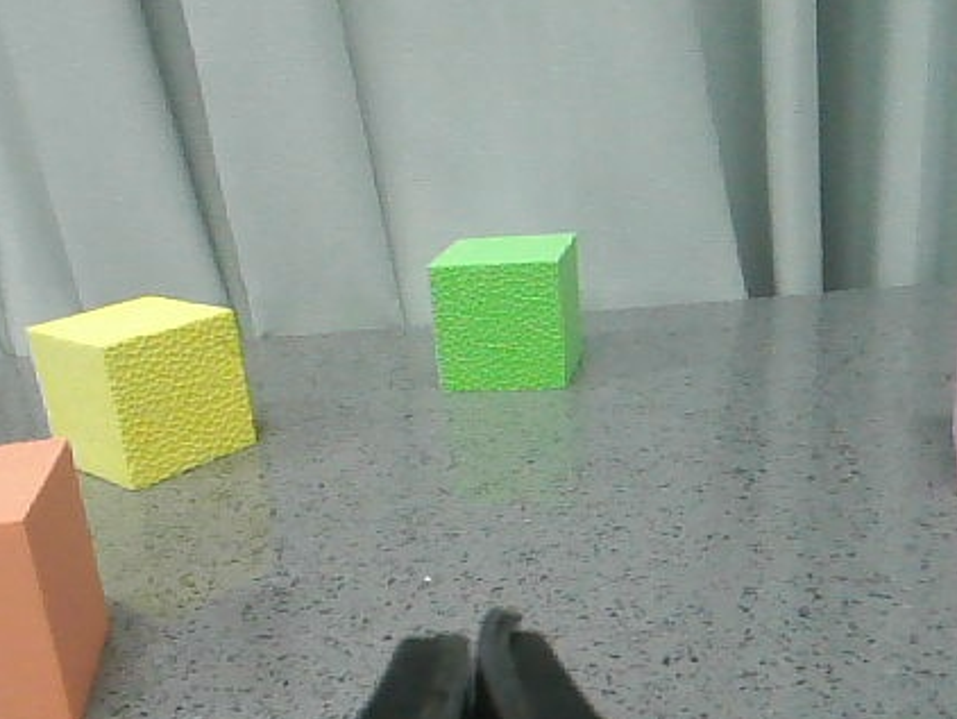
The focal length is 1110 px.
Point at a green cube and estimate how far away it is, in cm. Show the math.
Location: (504, 293)
Edge pixels: (501, 237), (510, 388)
Size in pixels = √((510 - 501)² + (388 - 237)²) = 151 px
True size ≈ 7.4 cm
Distance from the camera = focal length × true size / size in pixels = 1110 × 7.4 / 151 = 54.4 cm
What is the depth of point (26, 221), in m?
0.643
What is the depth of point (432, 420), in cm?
48.7
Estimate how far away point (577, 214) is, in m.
0.623
